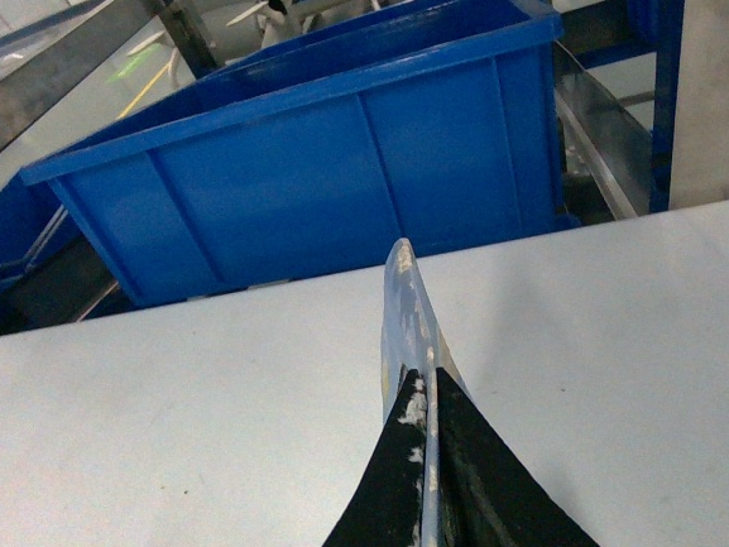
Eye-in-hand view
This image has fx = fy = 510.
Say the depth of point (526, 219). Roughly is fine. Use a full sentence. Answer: Measured from the camera, point (526, 219) is 16 in away.
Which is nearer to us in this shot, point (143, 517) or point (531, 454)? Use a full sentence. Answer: Comparing how far point (143, 517) and point (531, 454) are from the camera, the nearer is point (531, 454).
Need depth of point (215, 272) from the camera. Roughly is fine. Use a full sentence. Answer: The camera is separated from point (215, 272) by 20 in.
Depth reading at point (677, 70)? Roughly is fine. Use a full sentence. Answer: The z-distance from the camera to point (677, 70) is 10 in.
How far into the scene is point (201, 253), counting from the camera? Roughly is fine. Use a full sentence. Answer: Relative to the camera, point (201, 253) sits at a depth of 19 in.
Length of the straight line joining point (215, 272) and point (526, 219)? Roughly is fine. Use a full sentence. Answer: distance from point (215, 272) to point (526, 219) is roughly 12 in
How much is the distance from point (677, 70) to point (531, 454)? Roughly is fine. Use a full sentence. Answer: A straight line from point (677, 70) to point (531, 454) would be 9 in long.
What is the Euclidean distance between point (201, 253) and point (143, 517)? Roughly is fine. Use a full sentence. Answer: Point (201, 253) and point (143, 517) are 10 in apart.
